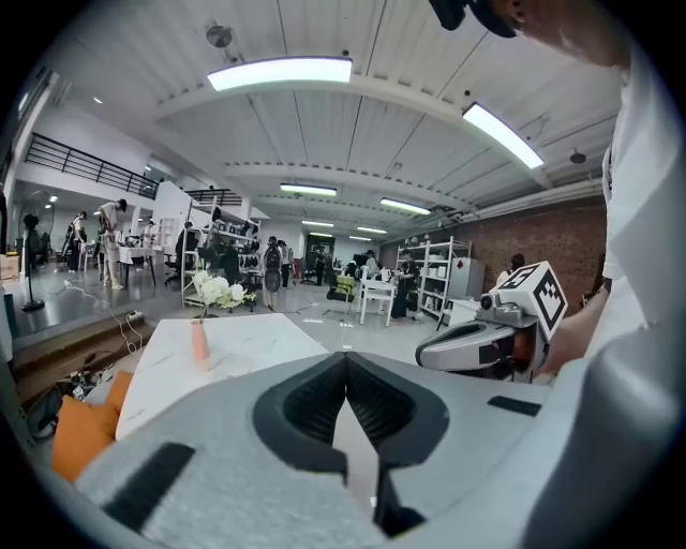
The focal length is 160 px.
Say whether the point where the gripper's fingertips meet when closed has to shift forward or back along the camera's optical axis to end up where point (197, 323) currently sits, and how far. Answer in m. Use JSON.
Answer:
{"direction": "forward", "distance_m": 0.310}

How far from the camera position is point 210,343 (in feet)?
1.698

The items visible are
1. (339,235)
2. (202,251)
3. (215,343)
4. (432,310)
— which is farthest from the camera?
(339,235)

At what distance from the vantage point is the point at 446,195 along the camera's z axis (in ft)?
9.923

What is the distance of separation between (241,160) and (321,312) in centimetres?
354.5

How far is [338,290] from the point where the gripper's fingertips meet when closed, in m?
3.285

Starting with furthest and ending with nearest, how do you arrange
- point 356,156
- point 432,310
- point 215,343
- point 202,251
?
point 432,310
point 356,156
point 202,251
point 215,343

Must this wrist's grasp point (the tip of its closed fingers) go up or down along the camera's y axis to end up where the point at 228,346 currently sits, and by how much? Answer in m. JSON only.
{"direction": "down", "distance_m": 0.243}

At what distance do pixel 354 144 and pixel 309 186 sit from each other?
1301 millimetres

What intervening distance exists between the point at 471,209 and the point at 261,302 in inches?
211.98

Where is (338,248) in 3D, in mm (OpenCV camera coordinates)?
(-135, -830, 5387)

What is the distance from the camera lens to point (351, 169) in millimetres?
2785

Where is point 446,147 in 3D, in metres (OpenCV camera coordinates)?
(1.441, -1.738, 1.671)

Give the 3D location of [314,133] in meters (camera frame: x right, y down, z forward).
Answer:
(-0.389, -1.971, 1.852)

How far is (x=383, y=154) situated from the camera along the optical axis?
2.196 meters

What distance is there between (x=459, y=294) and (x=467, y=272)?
0.487 m

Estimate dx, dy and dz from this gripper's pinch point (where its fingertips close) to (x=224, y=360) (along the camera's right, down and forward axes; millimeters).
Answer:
(-418, 254, 340)

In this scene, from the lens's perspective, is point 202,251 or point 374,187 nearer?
point 202,251

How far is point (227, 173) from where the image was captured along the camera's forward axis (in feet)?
8.864

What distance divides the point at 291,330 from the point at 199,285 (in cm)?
49.0

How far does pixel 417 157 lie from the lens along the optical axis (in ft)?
6.786

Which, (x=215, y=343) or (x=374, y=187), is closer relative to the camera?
(x=215, y=343)

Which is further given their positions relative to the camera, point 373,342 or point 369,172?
point 369,172

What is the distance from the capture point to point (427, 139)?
1644 mm

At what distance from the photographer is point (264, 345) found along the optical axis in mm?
608

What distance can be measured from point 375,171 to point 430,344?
3.285 metres

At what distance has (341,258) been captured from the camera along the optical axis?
537.8 centimetres
